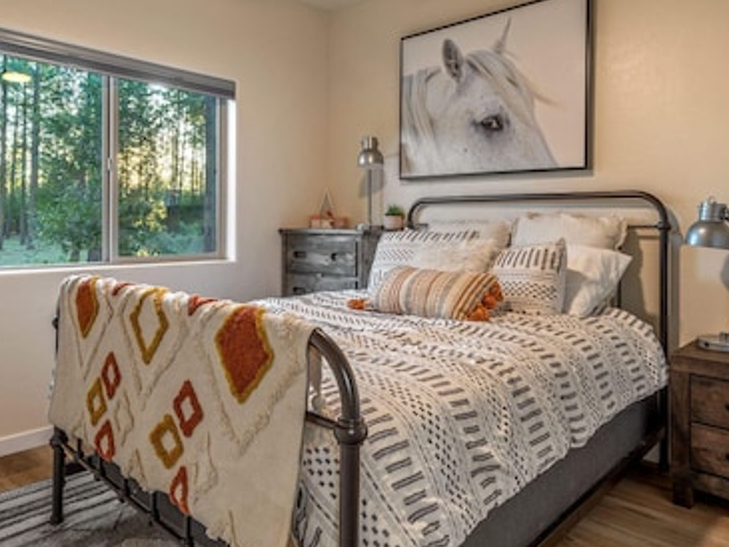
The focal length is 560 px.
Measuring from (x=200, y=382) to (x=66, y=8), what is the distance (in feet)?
8.05

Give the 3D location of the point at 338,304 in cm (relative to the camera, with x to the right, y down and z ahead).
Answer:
(-12, 14, 276)

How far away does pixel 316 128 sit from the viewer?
13.5ft

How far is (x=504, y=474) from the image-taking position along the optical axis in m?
1.45

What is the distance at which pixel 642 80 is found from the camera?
8.74ft

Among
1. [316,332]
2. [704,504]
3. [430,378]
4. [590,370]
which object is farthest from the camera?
[704,504]

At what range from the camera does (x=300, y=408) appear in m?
1.13

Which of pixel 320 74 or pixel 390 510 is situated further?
pixel 320 74

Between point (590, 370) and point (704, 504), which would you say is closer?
point (590, 370)

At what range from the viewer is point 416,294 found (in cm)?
243

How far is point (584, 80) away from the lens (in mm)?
2809

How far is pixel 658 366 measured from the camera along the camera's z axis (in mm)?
2377

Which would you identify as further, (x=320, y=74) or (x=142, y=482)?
(x=320, y=74)

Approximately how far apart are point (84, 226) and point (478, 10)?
8.48ft

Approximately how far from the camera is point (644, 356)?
232 cm

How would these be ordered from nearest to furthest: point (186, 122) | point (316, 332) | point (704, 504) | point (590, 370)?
point (316, 332) < point (590, 370) < point (704, 504) < point (186, 122)

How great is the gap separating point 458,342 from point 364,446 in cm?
82

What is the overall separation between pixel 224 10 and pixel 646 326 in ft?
9.90

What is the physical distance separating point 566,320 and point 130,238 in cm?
244

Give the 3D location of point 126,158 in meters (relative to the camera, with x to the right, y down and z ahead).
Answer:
(-1.39, -0.68, 3.25)

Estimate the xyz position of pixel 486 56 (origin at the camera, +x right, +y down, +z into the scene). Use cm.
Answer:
(71, -126, 315)

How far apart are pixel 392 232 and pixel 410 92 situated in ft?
3.24

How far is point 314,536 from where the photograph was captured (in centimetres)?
117
